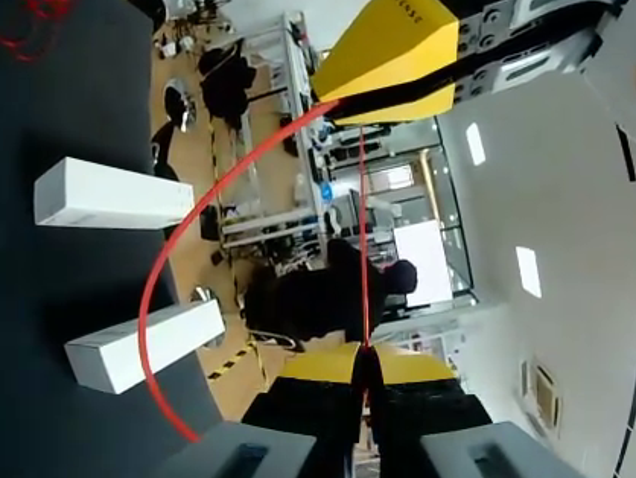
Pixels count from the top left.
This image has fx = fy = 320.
Is pixel (330,58) more remote from the camera than pixel (207,259)? Write 1 for yes and 0 for no.
0
Is pixel (440,247) more remote from the camera than pixel (423,183)? Write 1 for yes and 0 for no.
0
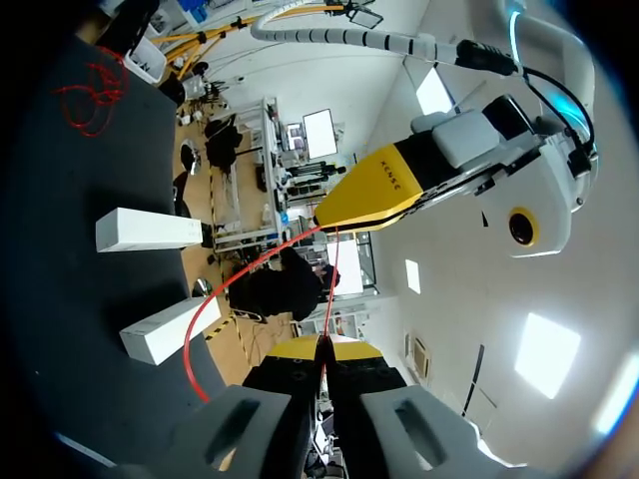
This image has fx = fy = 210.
Is pixel (431,121) more remote from the camera than pixel (401,221)? Write 1 for yes and 0 for no.
0
Is pixel (433,271) more remote from the camera than pixel (492,147)? Write 1 for yes and 0 for no.
1
